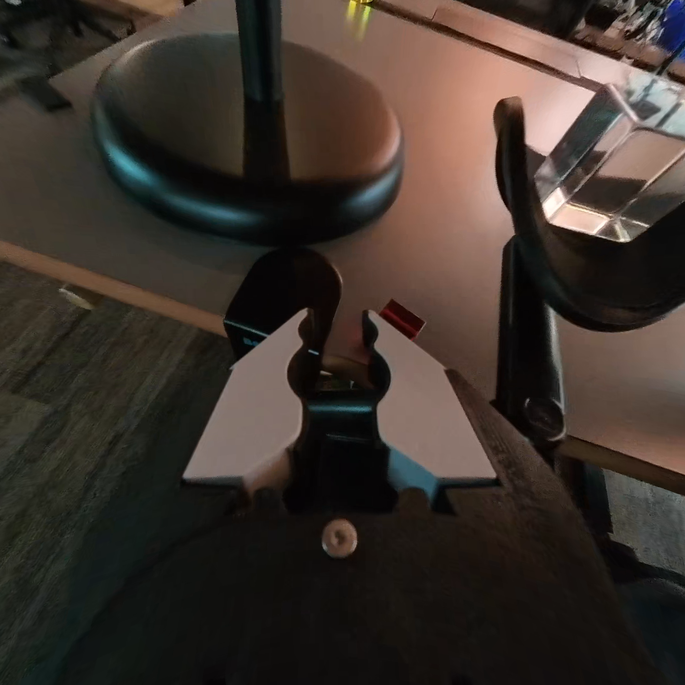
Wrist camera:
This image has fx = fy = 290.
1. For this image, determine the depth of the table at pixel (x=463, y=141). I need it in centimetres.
Approximately 31 centimeters.
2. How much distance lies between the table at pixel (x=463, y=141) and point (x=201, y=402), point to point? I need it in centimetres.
Approximately 37 centimeters.
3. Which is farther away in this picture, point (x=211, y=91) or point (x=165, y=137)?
Point (x=211, y=91).
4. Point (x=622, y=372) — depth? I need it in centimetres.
Approximately 20 centimeters.
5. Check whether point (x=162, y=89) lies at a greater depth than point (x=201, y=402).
Yep.
